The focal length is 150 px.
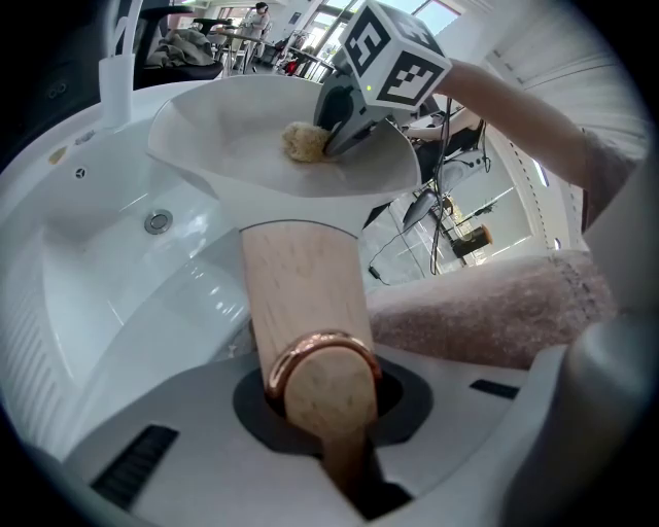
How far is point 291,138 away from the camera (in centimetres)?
17.6

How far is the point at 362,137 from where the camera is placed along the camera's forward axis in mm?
169

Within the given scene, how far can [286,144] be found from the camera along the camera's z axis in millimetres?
189

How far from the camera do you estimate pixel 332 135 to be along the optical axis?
0.605 ft

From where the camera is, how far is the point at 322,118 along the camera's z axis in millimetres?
182

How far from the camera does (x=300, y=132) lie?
0.167 m

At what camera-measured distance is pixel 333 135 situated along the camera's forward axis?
18.2 cm
